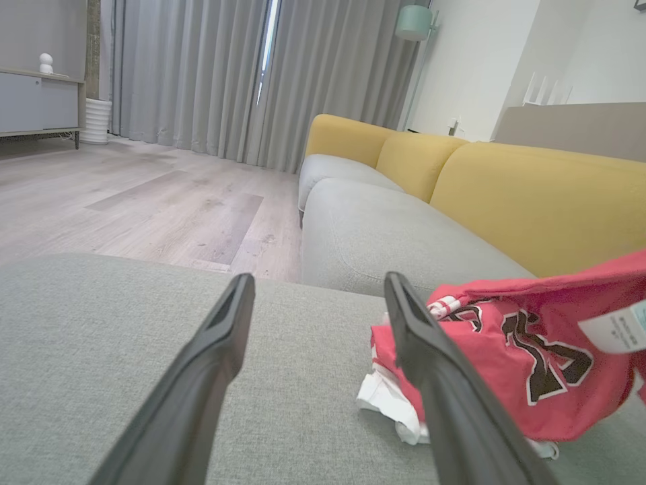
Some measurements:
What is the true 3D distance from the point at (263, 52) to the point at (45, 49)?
Roughly 1.78 meters.
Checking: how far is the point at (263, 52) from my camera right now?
3.27 meters, roughly.
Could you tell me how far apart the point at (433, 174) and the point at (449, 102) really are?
Looks like 1.03 meters.
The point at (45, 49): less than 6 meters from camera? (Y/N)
Y
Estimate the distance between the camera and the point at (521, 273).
Looks like 0.84 meters.
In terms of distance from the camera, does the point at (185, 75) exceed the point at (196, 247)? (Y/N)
Y
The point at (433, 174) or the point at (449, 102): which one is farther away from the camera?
The point at (449, 102) is the more distant one.
